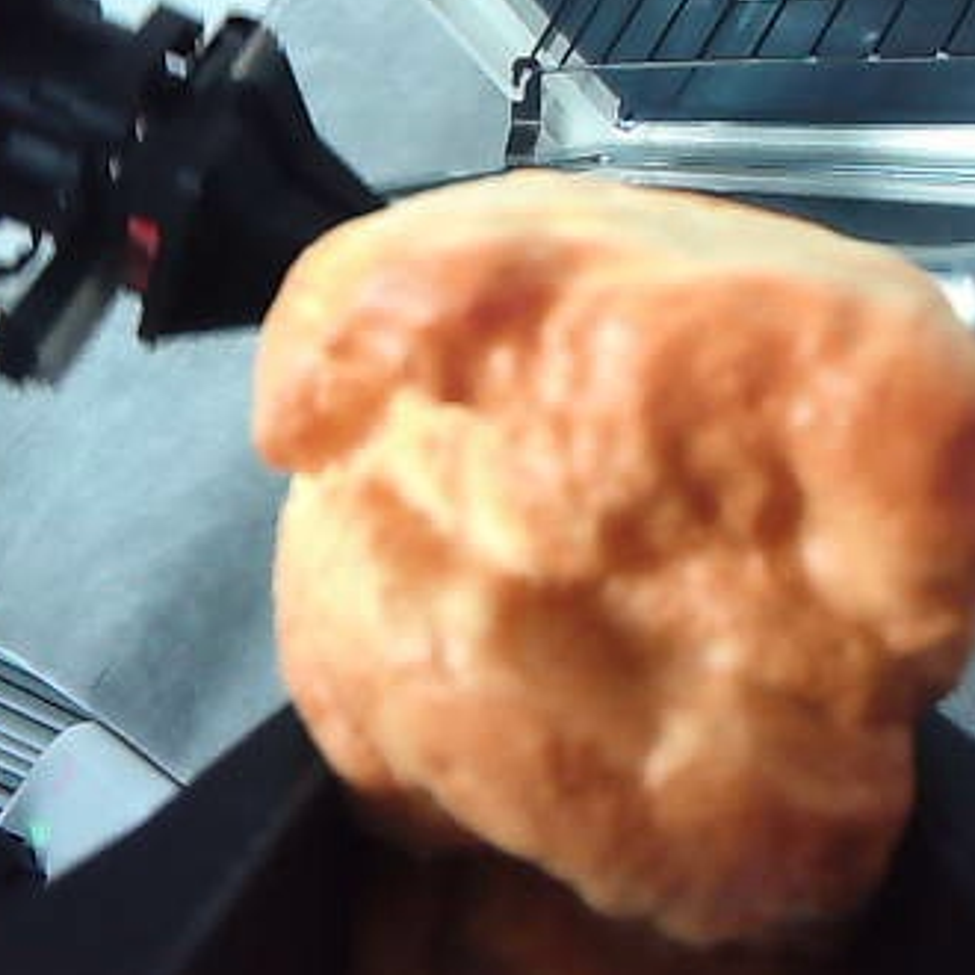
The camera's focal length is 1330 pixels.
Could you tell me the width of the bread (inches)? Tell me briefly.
Best guess: 2 inches.

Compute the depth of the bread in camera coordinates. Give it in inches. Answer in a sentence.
It's about 3 inches away.

